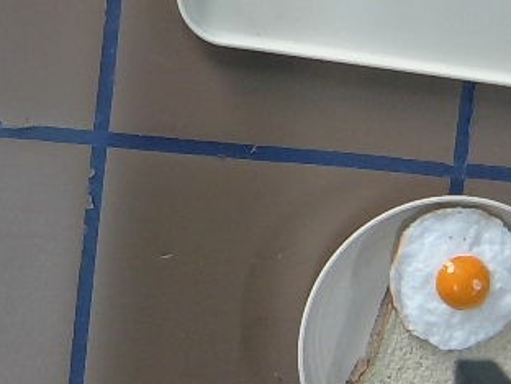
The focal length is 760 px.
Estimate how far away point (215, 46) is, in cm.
49.3
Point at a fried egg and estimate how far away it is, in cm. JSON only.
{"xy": [459, 273], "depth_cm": 47.7}
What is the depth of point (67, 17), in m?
0.486
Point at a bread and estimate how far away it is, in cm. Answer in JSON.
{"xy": [402, 383], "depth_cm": 49.7}
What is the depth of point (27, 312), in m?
0.498
